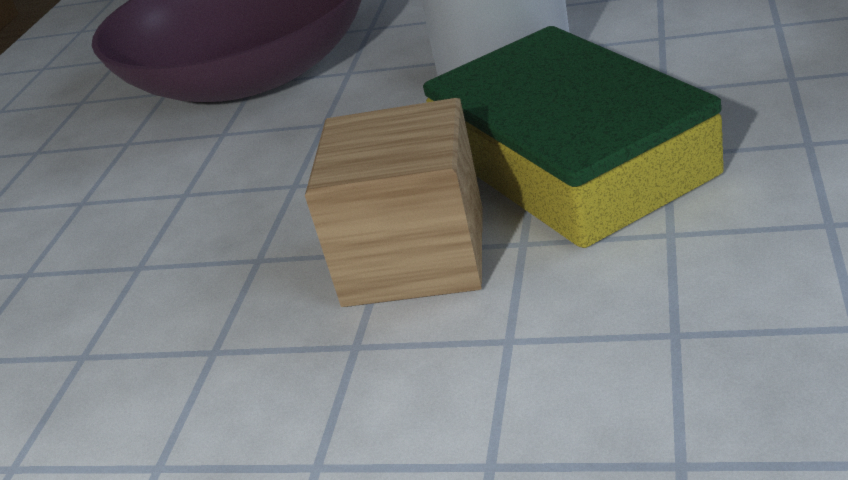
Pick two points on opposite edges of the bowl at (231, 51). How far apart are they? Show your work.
True span ~ 12.4 cm
Opposite edges: (93, 51), (330, 51)
Apparent span = 330 - 93 = 237 px
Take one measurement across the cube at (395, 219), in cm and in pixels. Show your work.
True span ~ 7.1 cm
Opposite edges: (379, 110), (408, 298)
Apparent span = sqrt((408 - 379)**2 + (298 - 110)**2) = 190 px
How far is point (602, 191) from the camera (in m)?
0.355
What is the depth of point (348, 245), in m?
0.349
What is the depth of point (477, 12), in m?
0.443
